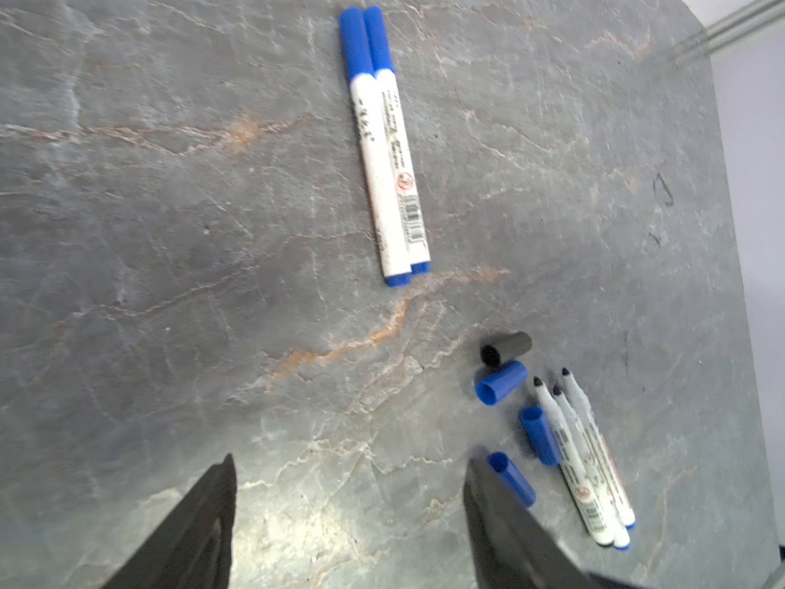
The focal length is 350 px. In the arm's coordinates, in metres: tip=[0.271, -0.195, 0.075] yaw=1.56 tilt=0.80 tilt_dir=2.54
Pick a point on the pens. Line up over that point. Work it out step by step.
Pens: pixel (384, 170)
Spot straight below the gripper: (264, 438)
Error right in the picture ≈ 0.052 m
Error up in the picture ≈ 0.118 m
Picture right, in the arm's axes = (cos(yaw), sin(yaw)) = (cos(1.56), sin(1.56)) = (0.011, 1.000)
Picture up, in the arm's axes = (-sin(yaw), cos(yaw)) = (-1.000, 0.011)
Move = error right × picture right + error up × picture up = 0.052 × (0.011, 1.000) + 0.118 × (-1.000, 0.011) = (-0.117, 0.053) m
Target = tip + move = (0.271, -0.195) + (-0.117, 0.053) = (0.154, -0.142) m
Distance to move = √((-0.117)² + 0.053²) = 0.128 m
Lined up before moving (within 0.02 m)? 0.128 ≥ 0.02, so no
